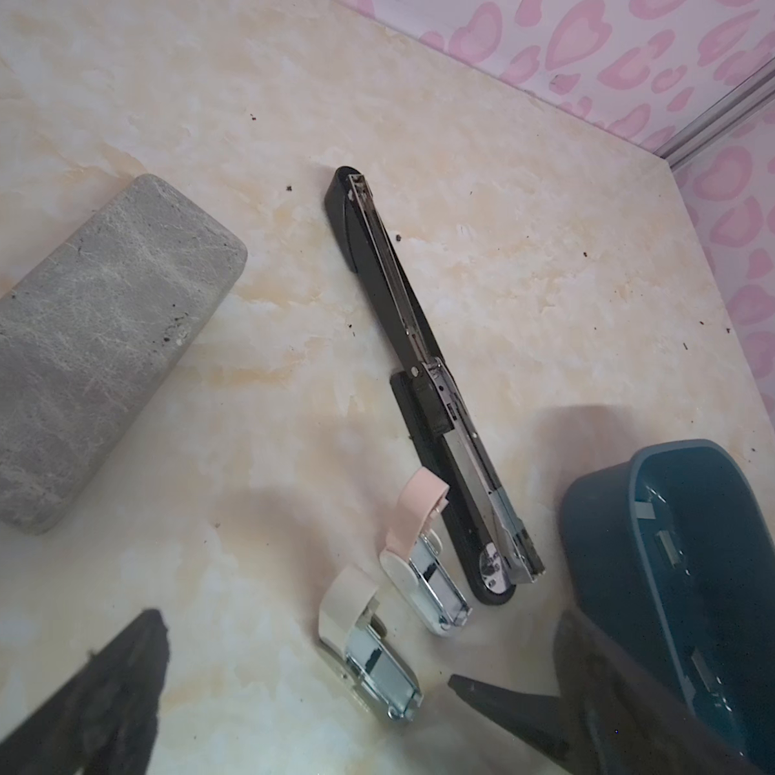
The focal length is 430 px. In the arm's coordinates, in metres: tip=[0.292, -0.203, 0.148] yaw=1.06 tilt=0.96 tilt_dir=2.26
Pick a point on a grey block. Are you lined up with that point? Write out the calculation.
Grey block: pixel (8, 421)
Going straight down, the gripper lands at: (217, 609)
Error right in the image ≈ -0.093 m
Error up in the image ≈ 0.065 m
Image right, in the arm's axes = (cos(yaw), sin(yaw)) = (cos(1.06), sin(1.06)) = (0.489, 0.872)
Image up, in the arm's axes = (-sin(yaw), cos(yaw)) = (-0.872, 0.489)
Move = error right * image right + error up * image up = -0.093 * (0.489, 0.872) + 0.065 * (-0.872, 0.489) = (-0.102, -0.049) m
Target = tip + move = (0.292, -0.203) + (-0.102, -0.049) = (0.190, -0.252) m
Distance to move = sqrt((-0.102)^2 + (-0.049)^2) = 0.113 m
Lined up (within 0.02 m)? 0.113 >= 0.02, so no
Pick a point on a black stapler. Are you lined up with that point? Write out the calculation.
Black stapler: pixel (495, 550)
Going straight down, the gripper lands at: (217, 609)
Error right in the image ≈ 0.165 m
Error up in the image ≈ 0.027 m
Image right, in the arm's axes = (cos(yaw), sin(yaw)) = (cos(1.06), sin(1.06)) = (0.489, 0.872)
Image up, in the arm's axes = (-sin(yaw), cos(yaw)) = (-0.872, 0.489)
Move = error right * image right + error up * image up = 0.165 * (0.489, 0.872) + 0.027 * (-0.872, 0.489) = (0.057, 0.157) m
Target = tip + move = (0.292, -0.203) + (0.057, 0.157) = (0.349, -0.046) m
Distance to move = sqrt(0.057^2 + 0.157^2) = 0.167 m
Lined up (within 0.02 m)? 0.167 >= 0.02, so no
